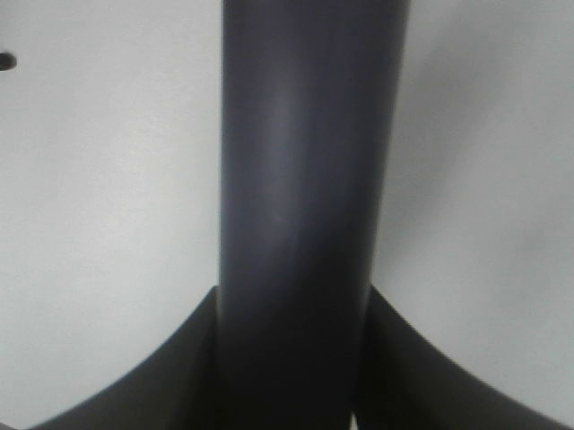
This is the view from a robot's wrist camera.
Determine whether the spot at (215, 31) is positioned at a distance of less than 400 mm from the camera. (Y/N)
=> Y
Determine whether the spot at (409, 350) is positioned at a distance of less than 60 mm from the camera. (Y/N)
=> N
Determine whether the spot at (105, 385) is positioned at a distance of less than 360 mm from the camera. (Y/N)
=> Y
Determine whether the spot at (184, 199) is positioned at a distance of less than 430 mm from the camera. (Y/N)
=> Y
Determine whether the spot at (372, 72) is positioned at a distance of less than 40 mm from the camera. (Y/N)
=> N
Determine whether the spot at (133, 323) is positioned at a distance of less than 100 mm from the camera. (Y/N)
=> N
